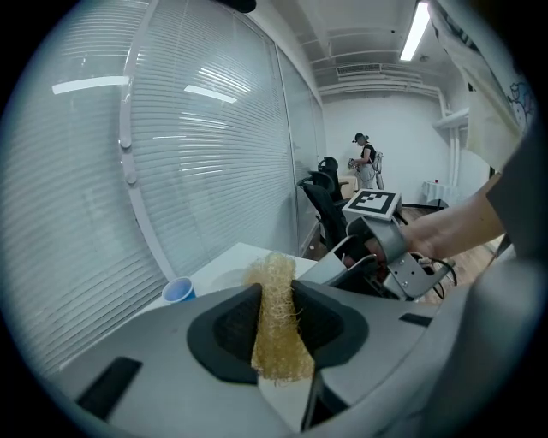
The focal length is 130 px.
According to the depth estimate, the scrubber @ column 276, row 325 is 9 cm from the camera.
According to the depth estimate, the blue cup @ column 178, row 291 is 23 cm from the camera.
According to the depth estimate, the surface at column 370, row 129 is 220 cm from the camera.
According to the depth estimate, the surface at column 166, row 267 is 32 cm from the camera.
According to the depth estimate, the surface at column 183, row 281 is 24 cm from the camera.
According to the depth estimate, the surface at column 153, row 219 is 31 cm from the camera.
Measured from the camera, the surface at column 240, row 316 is 7 cm away.
